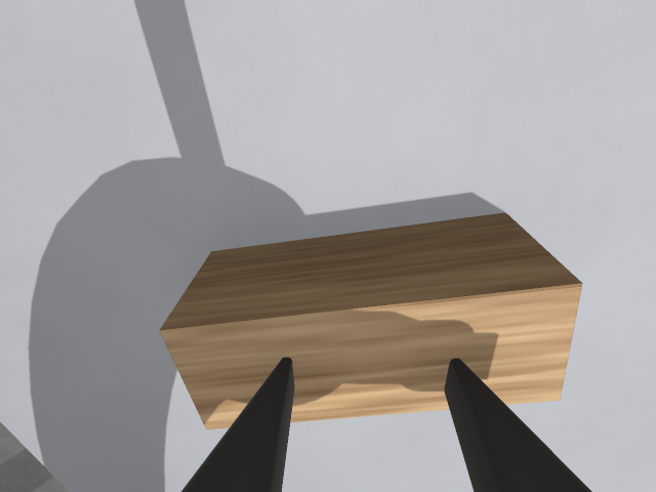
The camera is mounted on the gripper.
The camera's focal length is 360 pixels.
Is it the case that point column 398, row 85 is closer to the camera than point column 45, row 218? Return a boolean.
true

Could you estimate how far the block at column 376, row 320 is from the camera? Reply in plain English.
I'd estimate 111 millimetres.

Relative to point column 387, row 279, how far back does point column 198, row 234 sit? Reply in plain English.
Point column 198, row 234 is farther by 40 millimetres.

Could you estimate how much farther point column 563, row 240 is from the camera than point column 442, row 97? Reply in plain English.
Point column 563, row 240 is farther by 25 millimetres.

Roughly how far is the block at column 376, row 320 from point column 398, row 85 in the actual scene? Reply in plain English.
approx 84 millimetres

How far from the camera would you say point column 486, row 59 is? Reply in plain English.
Roughly 127 millimetres from the viewpoint.

